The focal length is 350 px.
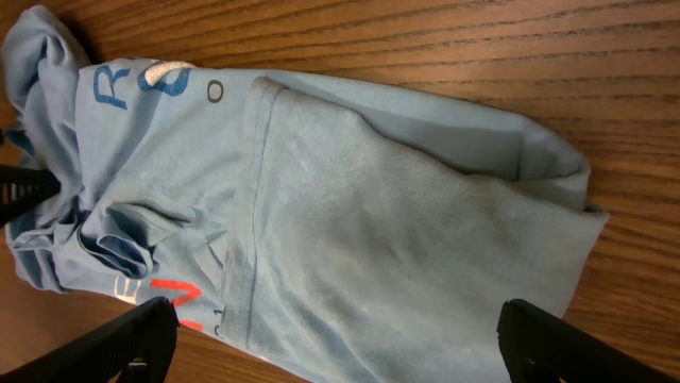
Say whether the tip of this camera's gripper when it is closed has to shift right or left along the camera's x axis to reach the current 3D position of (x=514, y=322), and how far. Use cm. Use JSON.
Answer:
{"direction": "right", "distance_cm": 4.6}

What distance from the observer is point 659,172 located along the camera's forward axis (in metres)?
0.143

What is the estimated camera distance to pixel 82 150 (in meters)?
0.275

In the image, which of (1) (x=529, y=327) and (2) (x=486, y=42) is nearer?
(1) (x=529, y=327)

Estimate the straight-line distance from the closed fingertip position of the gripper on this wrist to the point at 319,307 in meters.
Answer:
0.118

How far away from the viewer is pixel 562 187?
15.1 cm

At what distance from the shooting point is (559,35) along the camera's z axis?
0.146m

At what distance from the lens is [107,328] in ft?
0.234

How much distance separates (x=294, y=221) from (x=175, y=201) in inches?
4.08

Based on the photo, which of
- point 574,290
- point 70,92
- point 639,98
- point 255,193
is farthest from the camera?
point 70,92

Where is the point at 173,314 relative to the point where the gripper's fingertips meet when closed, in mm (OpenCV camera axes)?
(-45, 0, 0)

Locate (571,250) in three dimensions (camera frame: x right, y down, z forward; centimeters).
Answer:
(10.5, 2.7, 15.4)

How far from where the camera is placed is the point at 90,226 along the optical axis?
28.3 centimetres

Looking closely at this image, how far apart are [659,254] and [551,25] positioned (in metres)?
0.111

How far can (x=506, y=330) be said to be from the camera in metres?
0.092

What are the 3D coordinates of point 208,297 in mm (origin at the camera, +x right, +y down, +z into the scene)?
(-100, 84, 268)

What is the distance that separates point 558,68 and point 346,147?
0.104m

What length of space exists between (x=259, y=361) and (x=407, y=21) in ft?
0.861

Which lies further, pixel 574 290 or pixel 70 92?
pixel 70 92

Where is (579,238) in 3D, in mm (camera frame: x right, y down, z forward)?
(107, 22, 151)

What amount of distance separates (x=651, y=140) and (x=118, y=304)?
0.423 m

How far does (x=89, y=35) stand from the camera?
0.861 feet

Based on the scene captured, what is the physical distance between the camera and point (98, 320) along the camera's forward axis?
366mm

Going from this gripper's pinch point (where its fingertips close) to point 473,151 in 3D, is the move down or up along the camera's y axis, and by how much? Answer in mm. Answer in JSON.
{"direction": "up", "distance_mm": 54}

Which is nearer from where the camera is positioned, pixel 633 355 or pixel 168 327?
pixel 168 327

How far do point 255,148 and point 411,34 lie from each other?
10.8cm

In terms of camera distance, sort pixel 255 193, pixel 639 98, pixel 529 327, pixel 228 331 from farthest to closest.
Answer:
pixel 228 331 > pixel 255 193 > pixel 639 98 > pixel 529 327
